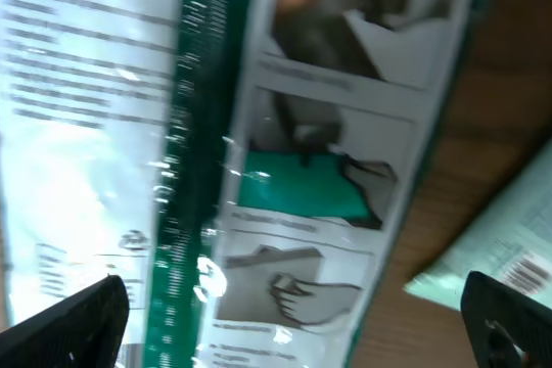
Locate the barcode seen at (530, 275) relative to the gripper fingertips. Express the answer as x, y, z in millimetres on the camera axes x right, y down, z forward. [90, 0, 28]
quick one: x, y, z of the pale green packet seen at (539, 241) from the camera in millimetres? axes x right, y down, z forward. [90, 22, 119]
